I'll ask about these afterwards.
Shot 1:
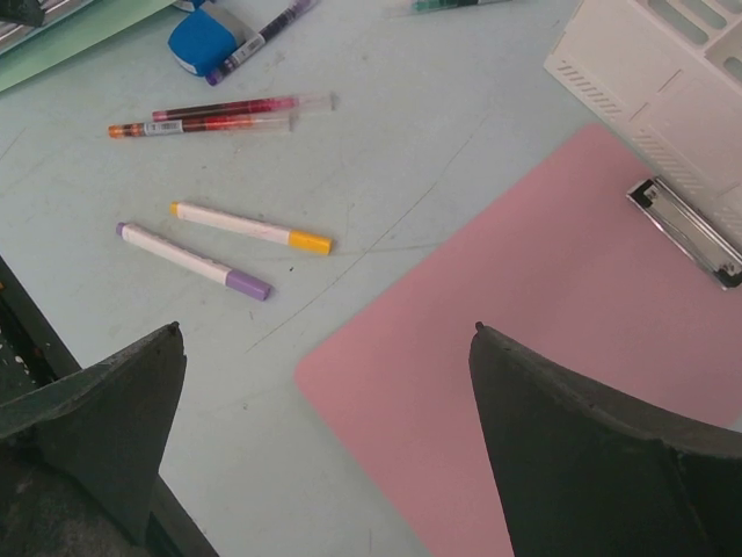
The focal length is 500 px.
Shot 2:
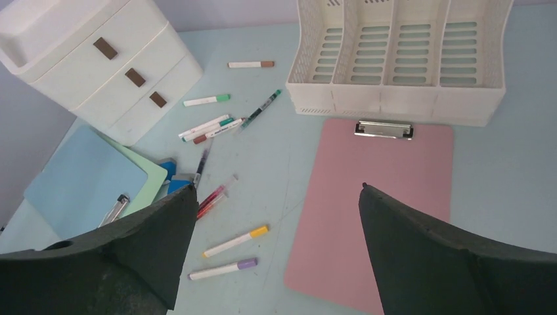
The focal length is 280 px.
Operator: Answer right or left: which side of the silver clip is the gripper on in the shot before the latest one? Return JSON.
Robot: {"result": "left"}
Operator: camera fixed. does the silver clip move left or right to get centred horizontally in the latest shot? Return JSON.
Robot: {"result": "left"}
